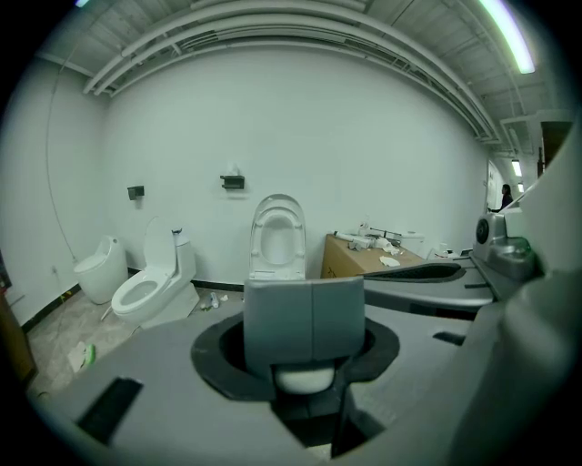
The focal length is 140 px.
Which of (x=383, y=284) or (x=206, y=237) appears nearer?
(x=383, y=284)

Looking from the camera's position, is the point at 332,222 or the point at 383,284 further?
the point at 332,222

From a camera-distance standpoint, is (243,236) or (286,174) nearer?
(286,174)

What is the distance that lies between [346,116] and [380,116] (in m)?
0.36

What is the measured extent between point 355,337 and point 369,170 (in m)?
1.33

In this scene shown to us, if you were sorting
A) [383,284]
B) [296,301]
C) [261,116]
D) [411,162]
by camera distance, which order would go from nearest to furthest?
[296,301] → [383,284] → [261,116] → [411,162]

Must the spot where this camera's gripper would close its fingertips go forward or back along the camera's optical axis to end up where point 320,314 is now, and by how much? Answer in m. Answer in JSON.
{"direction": "back", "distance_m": 0.046}

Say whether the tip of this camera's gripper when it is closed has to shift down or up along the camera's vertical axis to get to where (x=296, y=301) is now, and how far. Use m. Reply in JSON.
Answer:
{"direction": "up", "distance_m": 0.018}

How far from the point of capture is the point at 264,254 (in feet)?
3.02

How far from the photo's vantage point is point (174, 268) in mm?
828

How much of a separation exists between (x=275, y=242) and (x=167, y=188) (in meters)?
1.18

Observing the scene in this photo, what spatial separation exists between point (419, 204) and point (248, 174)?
1.74 metres

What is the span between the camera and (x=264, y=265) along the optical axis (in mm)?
903

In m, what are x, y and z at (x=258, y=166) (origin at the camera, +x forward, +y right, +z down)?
(1.031, -0.272, -0.534)

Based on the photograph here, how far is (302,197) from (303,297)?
43.25 inches

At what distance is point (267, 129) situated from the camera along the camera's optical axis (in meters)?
0.95

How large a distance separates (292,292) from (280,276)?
885mm

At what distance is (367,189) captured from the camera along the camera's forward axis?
3.633 feet

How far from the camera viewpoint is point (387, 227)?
3.935ft

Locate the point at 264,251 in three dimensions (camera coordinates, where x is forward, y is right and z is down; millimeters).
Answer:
(927, -194, 136)

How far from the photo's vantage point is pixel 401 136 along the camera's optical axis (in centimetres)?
95.9

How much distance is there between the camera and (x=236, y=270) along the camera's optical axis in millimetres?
1269

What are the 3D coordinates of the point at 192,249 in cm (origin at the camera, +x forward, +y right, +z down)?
(101.6, -85.4, 15.3)

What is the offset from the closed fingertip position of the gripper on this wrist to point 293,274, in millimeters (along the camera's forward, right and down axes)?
(811, -2, 240)

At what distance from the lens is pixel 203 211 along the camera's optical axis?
43.26 inches

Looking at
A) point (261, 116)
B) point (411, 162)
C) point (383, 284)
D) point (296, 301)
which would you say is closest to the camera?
point (296, 301)

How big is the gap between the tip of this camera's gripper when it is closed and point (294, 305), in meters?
0.05
